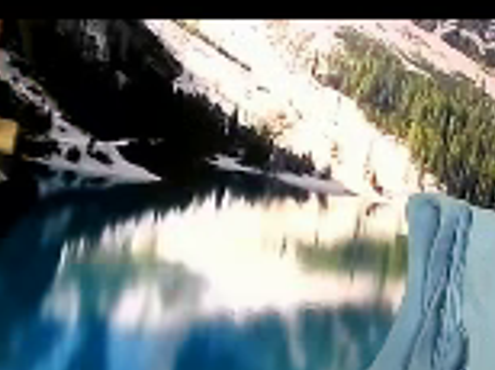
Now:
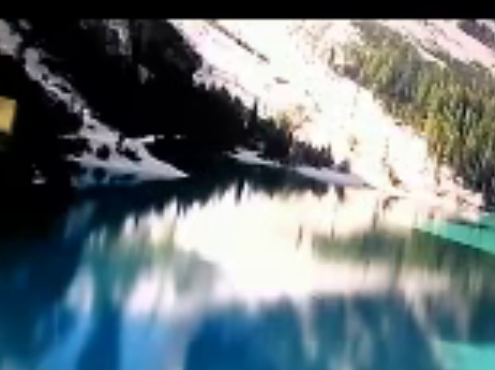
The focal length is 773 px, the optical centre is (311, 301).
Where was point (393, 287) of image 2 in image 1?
[380, 296]
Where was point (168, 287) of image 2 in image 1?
[154, 299]
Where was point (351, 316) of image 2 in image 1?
[338, 326]
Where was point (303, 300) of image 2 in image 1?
[290, 310]
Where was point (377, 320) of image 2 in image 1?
[364, 329]
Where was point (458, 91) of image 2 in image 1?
[441, 100]
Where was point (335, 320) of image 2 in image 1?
[322, 330]
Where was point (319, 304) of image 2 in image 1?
[306, 313]
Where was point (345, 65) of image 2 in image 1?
[328, 75]
